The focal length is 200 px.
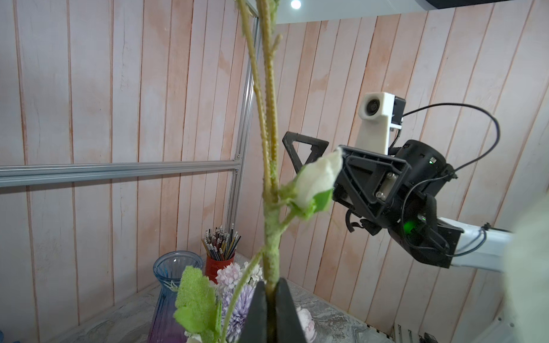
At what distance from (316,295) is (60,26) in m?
1.042

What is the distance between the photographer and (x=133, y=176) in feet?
1.837

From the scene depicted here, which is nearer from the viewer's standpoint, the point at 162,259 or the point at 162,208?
the point at 162,259

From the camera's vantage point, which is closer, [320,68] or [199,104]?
[199,104]

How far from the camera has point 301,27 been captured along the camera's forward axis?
783 mm

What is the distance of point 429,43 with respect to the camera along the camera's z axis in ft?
2.013

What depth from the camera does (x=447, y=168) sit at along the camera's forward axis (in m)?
0.277

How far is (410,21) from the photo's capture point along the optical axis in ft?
2.076

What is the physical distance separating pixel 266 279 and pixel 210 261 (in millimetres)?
631

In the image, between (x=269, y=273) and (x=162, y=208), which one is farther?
(x=162, y=208)

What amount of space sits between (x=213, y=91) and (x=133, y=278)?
641 millimetres

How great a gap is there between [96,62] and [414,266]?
1.029m

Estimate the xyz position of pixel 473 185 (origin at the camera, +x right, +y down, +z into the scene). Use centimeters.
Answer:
(56.3, 3.7, 57.6)

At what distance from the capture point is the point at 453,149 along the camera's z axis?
59.5 centimetres

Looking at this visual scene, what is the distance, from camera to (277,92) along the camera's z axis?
0.838 metres

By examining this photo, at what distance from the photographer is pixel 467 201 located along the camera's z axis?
58.3 cm

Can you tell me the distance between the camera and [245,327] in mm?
64

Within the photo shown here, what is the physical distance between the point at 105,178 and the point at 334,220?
73.2 cm

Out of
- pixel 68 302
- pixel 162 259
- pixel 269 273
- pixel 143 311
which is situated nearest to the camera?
pixel 269 273

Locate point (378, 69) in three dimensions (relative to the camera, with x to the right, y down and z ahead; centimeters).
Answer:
(34.5, -31.7, 67.8)

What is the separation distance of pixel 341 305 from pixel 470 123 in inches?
27.73

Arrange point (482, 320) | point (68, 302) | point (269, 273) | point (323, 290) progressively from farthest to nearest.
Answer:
point (323, 290), point (482, 320), point (68, 302), point (269, 273)

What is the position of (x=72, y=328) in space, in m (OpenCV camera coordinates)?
(-0.517, 0.374, 0.483)
